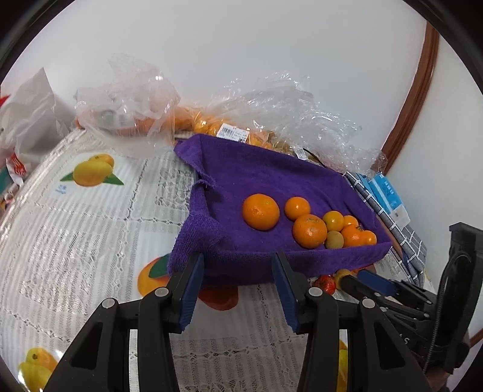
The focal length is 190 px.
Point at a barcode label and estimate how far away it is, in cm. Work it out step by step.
Pixel: (230, 132)
Endpoints: (219, 129), (247, 138)
Apparent size = sqrt((247 - 219)^2 + (138 - 129)^2) = 29 px
Actual size ≈ 5.7 cm
Depth = focal length * actual size / apparent size = 190 * 5.7 / 29 = 37.3 cm
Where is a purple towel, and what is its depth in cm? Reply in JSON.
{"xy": [234, 170], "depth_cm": 27.6}
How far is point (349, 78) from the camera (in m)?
0.374
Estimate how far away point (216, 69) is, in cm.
32.9
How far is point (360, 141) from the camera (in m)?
0.535
